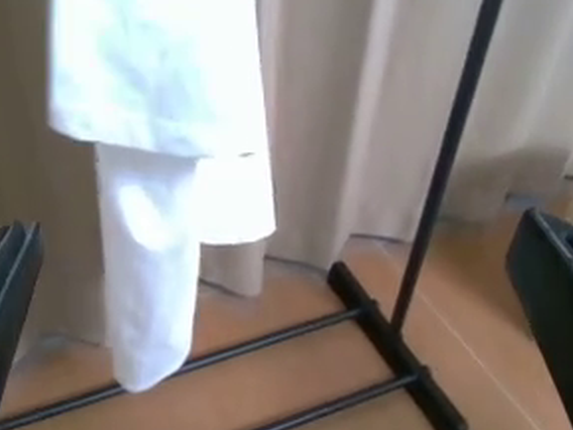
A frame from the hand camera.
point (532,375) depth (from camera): 115 centimetres.
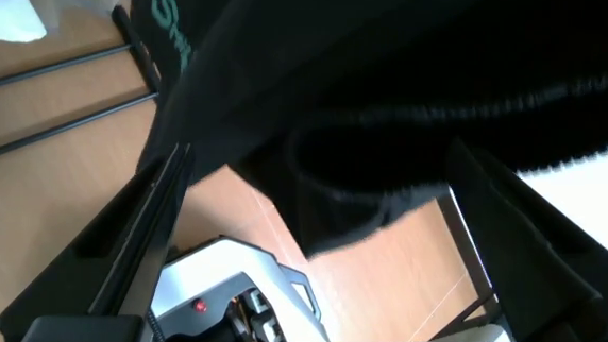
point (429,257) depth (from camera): 163 centimetres.
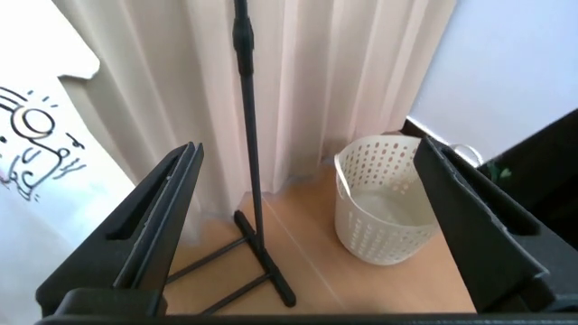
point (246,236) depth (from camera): 111 centimetres.
